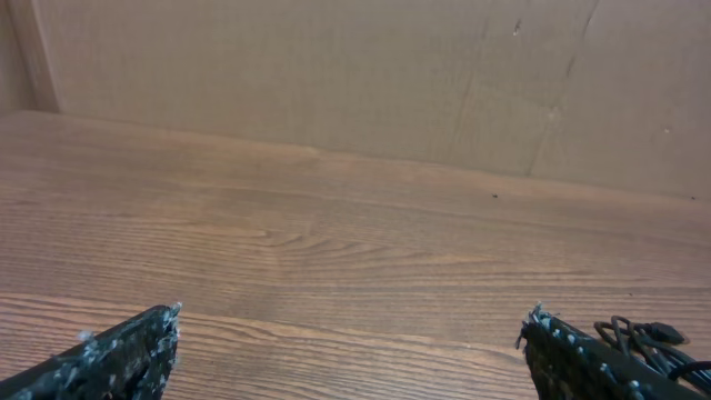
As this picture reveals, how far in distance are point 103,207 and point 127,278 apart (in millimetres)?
132

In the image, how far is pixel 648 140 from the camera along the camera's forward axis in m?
0.597

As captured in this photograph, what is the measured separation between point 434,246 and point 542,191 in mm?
275

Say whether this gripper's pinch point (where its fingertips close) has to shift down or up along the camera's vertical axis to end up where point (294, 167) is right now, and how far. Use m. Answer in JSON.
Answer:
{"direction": "up", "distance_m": 0.085}

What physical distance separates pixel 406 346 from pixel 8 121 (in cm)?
68.2

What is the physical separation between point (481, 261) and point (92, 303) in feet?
1.222

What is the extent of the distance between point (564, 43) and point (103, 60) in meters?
0.709

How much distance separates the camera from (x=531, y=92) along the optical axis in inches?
22.28

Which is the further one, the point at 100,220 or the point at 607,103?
the point at 607,103

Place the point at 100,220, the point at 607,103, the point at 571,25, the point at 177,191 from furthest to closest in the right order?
1. the point at 607,103
2. the point at 571,25
3. the point at 177,191
4. the point at 100,220

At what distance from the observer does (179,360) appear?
257 millimetres

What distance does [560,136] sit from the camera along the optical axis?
0.598m

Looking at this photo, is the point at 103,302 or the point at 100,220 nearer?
the point at 103,302

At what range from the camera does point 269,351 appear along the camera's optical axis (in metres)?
0.273

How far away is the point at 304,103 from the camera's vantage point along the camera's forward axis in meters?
0.588

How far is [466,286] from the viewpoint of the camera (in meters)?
0.367

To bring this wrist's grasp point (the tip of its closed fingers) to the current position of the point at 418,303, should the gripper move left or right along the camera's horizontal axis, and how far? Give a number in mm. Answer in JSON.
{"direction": "right", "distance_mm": 58}

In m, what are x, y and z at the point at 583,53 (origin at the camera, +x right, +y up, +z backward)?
(0.339, 0.221, -0.534)

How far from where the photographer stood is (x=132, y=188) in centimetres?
44.1

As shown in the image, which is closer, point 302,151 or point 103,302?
point 103,302

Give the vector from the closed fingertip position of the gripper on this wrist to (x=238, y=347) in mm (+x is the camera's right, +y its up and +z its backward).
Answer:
(-90, -77, -178)

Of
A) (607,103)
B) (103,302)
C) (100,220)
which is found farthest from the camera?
(607,103)

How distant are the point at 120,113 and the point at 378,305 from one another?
0.561 meters

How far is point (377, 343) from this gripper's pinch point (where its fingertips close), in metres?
0.215

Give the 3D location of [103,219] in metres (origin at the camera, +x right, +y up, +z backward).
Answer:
(-0.270, -0.019, -0.381)

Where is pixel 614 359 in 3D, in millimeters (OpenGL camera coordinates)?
(49, -30, -68)

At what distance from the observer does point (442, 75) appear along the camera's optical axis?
0.557 meters
